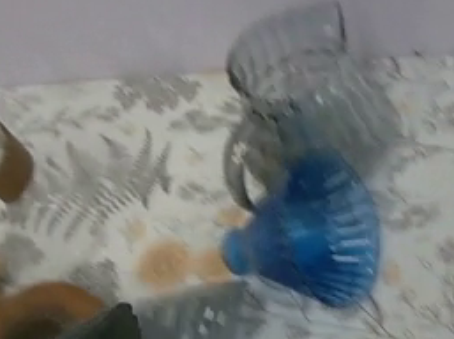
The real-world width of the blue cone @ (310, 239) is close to 85 millimeters.
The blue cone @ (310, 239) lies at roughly 419 millimeters from the camera.
